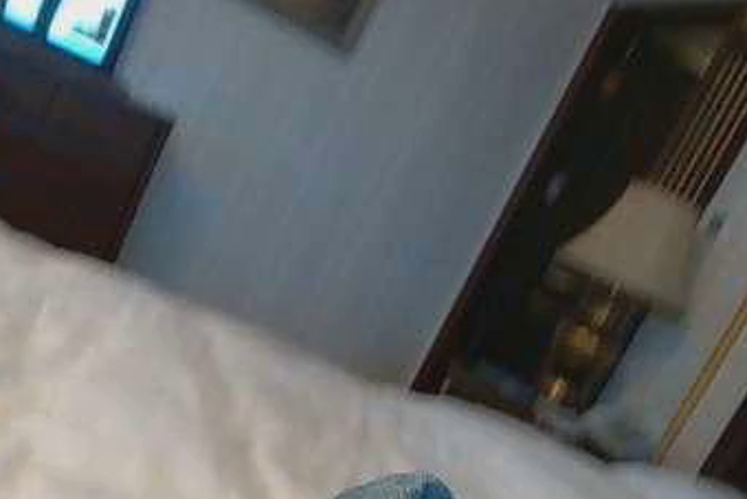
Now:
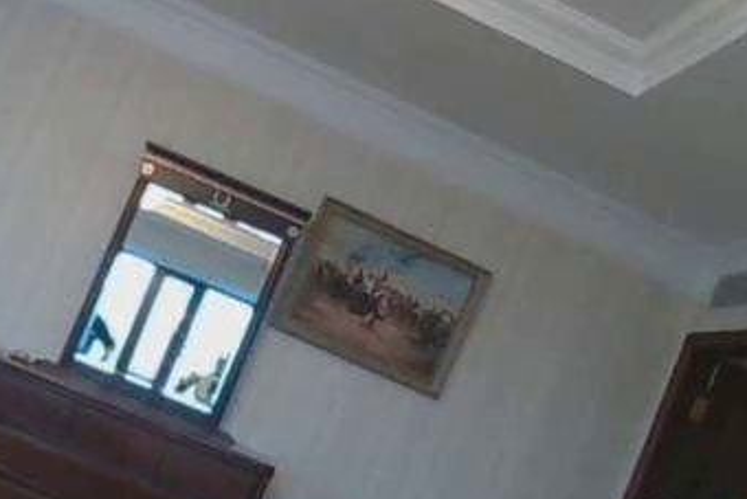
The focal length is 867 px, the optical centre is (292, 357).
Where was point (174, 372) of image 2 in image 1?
[59, 13]
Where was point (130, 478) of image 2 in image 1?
[17, 123]
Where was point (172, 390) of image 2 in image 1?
[58, 32]
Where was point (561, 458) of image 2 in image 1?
[468, 126]
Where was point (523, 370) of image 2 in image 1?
[441, 28]
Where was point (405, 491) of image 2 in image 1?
[309, 153]
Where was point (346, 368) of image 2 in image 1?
[252, 13]
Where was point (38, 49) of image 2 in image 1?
out of view
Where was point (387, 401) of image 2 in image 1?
[296, 54]
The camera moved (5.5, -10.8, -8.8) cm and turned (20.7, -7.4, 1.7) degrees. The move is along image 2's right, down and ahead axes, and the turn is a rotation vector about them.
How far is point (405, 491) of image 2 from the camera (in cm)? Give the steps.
Match in image 1: (309, 153)
Lens distortion: small
Corrected for the turn = (309, 153) rotated by (-20.7, 7.4, -1.7) degrees = (420, 468)
Parallax in y = 468 - 491 = -23 px
Pixels from centre = 468 - 357 = 111 px
Depth = (focal length * move down - pixels from centre * move ahead) / parallax = (867 * (-10.8) - 111 * (-8.8)) / (-23) = (-9363.6 - (-976.8)) / (-23) = -8386.8 / (-23) = 364.6 cm
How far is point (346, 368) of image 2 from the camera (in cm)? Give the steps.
Match in image 1: (252, 13)
Lens distortion: small
Corrected for the turn = (252, 13) rotated by (-20.7, 7.4, -1.7) degrees = (359, 342)
Parallax in y = 342 - 368 = -26 px
Pixels from centre = 342 - 357 = -15 px
Depth = (focal length * move down - pixels from centre * move ahead) / parallax = (867 * (-10.8) - (-15) * (-8.8)) / (-26) = (-9363.6 - 132) / (-26) = -9495.6 / (-26) = 365.2 cm
